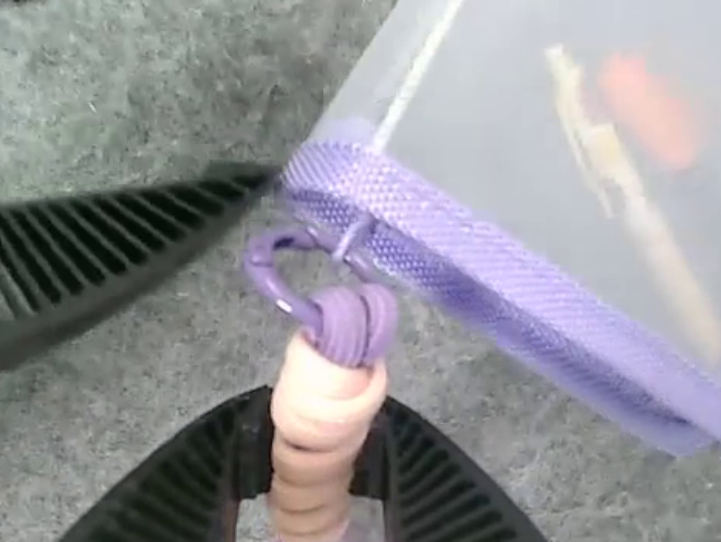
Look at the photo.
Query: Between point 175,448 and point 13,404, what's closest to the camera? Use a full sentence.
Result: Of the two, point 175,448 and point 13,404, the one nearest the camera is point 175,448.
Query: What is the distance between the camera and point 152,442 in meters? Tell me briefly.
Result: Point 152,442 lies at roughly 0.240 metres from the camera.
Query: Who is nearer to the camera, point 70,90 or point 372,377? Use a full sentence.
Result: Of the two, point 70,90 and point 372,377, the one nearest the camera is point 372,377.
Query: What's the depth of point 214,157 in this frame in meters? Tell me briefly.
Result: From the lens, point 214,157 is about 0.228 metres away.
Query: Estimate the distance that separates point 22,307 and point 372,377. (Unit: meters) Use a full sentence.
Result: The vector from point 22,307 to point 372,377 has a length of 0.055 metres.
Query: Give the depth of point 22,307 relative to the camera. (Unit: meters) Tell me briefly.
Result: The photo places point 22,307 at a depth of 0.106 metres.
